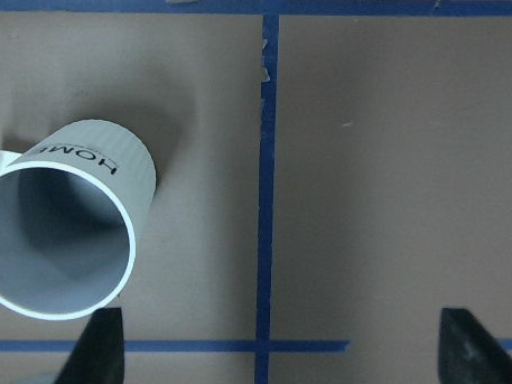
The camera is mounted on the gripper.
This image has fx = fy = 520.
1. Teleop check — nudging the hand 30 centimetres forward, would it still be short of the cup near (48,217)?
A) Yes
B) No
B)
2. How far laterally do the gripper fingers have to travel to be aligned with the cup near (48,217)?
A) left: 13 centimetres
B) right: 13 centimetres
A)
